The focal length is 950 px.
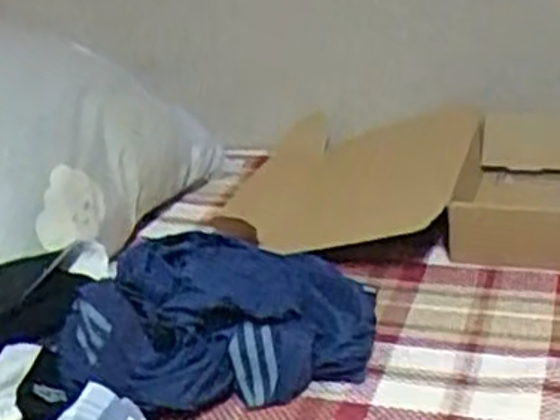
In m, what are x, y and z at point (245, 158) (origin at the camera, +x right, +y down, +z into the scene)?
(-0.057, -0.084, 1.556)

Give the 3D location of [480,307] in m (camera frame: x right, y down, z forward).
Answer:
(0.229, 0.112, 1.070)

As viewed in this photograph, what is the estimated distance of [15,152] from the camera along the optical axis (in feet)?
3.809

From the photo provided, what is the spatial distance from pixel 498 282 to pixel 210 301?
15.61 inches

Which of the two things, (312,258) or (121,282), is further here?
(312,258)

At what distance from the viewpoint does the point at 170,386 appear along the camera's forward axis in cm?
91.0

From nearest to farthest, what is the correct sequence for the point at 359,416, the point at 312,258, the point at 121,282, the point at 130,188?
the point at 359,416
the point at 121,282
the point at 312,258
the point at 130,188

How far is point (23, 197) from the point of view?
3.618 ft

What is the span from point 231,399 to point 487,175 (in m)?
0.734

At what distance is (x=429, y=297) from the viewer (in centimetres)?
110.2

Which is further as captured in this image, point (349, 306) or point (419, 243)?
point (419, 243)

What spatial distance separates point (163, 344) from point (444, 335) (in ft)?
1.050

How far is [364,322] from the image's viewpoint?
3.150ft

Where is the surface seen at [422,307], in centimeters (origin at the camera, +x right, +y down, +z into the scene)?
(16.4, 11.3, 108.3)

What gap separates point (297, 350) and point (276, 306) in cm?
4.9

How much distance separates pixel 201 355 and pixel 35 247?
0.902ft

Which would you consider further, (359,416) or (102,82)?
(102,82)

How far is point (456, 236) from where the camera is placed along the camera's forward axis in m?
1.226

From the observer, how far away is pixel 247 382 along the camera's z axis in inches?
36.36

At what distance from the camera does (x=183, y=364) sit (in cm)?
91.2

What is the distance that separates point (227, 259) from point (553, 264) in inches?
17.69

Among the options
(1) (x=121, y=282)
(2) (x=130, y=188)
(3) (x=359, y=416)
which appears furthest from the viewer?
(2) (x=130, y=188)

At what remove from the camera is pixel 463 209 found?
117.6cm
